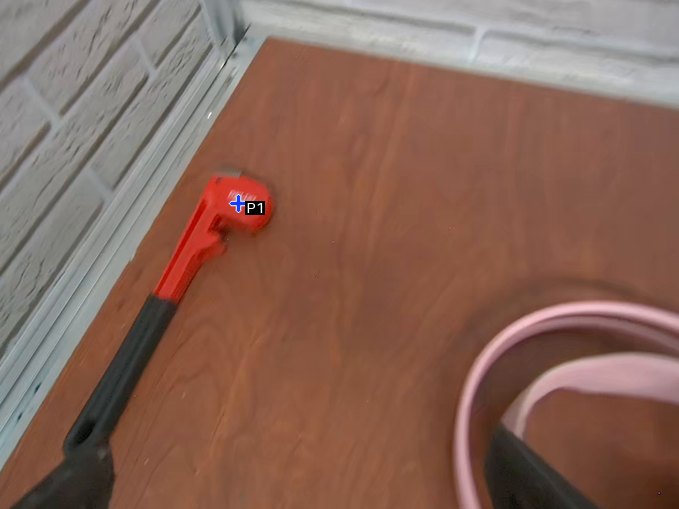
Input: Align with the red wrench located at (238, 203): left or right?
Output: For the red wrench located at (238, 203), it's left.
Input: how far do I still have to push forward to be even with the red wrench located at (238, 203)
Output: The red wrench located at (238, 203) is 8.9 inches ahead.
